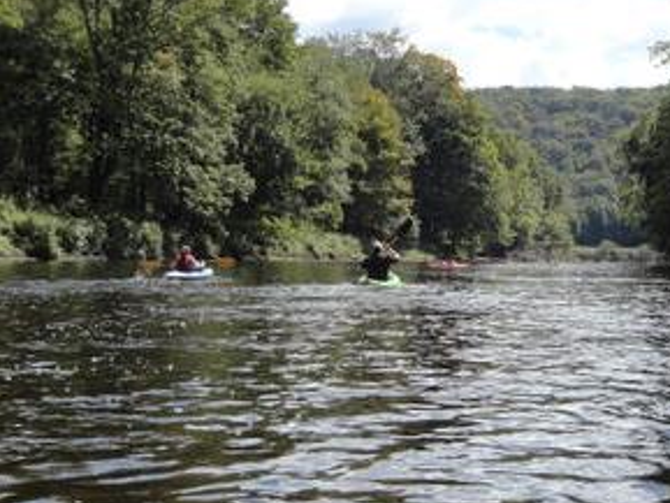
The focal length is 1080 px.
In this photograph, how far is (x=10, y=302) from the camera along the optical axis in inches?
688

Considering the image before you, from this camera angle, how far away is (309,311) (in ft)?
56.3

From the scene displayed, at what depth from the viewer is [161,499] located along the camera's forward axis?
216 inches

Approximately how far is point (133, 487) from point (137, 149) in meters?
43.8

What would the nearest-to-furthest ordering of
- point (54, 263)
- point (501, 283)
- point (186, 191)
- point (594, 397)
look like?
point (594, 397)
point (501, 283)
point (54, 263)
point (186, 191)

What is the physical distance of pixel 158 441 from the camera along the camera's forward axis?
6926 millimetres

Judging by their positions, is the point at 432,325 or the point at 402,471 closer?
the point at 402,471

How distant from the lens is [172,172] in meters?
48.4

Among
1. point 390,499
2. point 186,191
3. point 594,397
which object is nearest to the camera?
point 390,499

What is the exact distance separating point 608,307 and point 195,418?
11954 millimetres

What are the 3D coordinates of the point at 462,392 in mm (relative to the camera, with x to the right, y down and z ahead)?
(1050, 1163, 8752)

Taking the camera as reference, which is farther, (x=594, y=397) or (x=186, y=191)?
(x=186, y=191)

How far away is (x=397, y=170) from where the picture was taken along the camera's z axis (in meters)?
72.8

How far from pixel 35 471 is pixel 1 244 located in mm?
33291

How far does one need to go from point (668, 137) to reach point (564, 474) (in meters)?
39.3

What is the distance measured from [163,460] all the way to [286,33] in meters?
59.0

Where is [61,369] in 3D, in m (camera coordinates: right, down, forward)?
(-2.45, 1.08, 10.14)

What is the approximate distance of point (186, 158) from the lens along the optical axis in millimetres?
48776

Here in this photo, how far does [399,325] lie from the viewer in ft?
48.4

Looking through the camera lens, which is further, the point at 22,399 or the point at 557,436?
the point at 22,399

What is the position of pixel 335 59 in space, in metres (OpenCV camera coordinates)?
(0.15, -12.33, 70.56)

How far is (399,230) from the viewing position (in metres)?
74.1

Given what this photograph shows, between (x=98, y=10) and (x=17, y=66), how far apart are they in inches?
165
